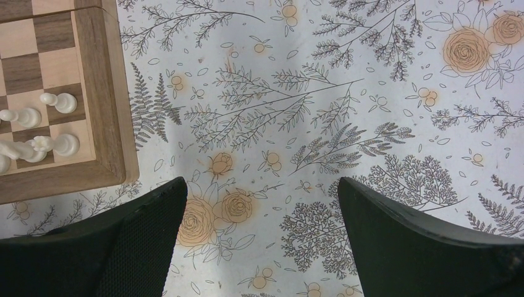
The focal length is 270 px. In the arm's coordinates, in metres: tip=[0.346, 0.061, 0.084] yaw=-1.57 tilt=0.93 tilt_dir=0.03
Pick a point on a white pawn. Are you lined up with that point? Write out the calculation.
White pawn: at (64, 102)
Going straight down, the gripper lands at: (267, 178)
Gap right in the picture ≈ -0.156 m
Gap up in the picture ≈ 0.060 m
Picture right, in the arm's axes = (cos(yaw), sin(yaw)) = (cos(-1.57), sin(-1.57)) = (0.001, -1.000)
Picture up, in the arm's axes = (-sin(yaw), cos(yaw)) = (1.000, 0.001)
Move = gap right · picture right + gap up · picture up = -0.156 · (0.001, -1.000) + 0.060 · (1.000, 0.001) = (0.060, 0.156) m
Goal = tip + move = (0.346, 0.061) + (0.060, 0.156) = (0.406, 0.217) m
Distance to move = √(0.060² + 0.156²) = 0.167 m
Lined up (within 0.02 m)? 0.167 ≥ 0.02, so no
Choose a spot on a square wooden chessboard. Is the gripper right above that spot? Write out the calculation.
Square wooden chessboard: at (60, 46)
Going straight down, the gripper lands at: (267, 178)
Gap right in the picture ≈ -0.166 m
Gap up in the picture ≈ 0.107 m
Picture right, in the arm's axes = (cos(yaw), sin(yaw)) = (cos(-1.57), sin(-1.57)) = (0.001, -1.000)
Picture up, in the arm's axes = (-sin(yaw), cos(yaw)) = (1.000, 0.001)
Move = gap right · picture right + gap up · picture up = -0.166 · (0.001, -1.000) + 0.107 · (1.000, 0.001) = (0.107, 0.166) m
Goal = tip + move = (0.346, 0.061) + (0.107, 0.166) = (0.453, 0.227) m
Distance to move = √(0.107² + 0.166²) = 0.197 m
Lined up (within 0.02 m)? 0.197 ≥ 0.02, so no
